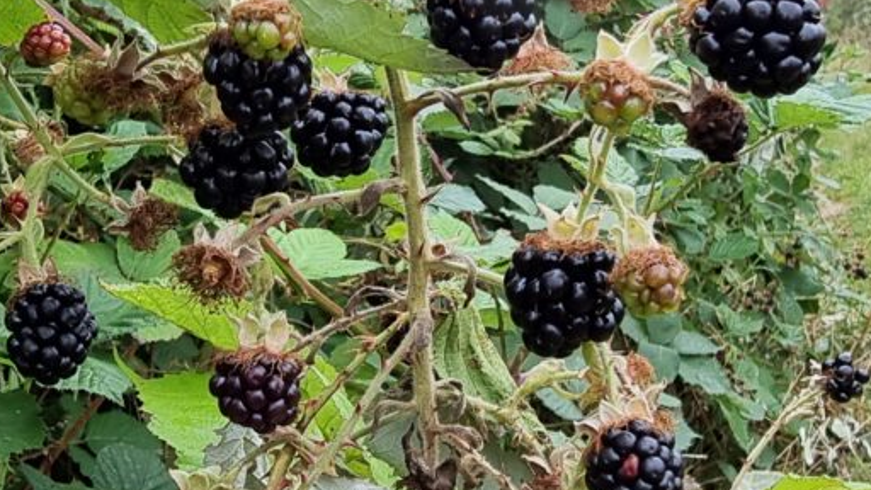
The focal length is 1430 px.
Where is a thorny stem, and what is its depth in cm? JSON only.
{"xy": [417, 262], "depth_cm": 26.4}
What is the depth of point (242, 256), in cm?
28.9
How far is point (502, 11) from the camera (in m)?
0.24
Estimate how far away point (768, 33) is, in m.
0.25
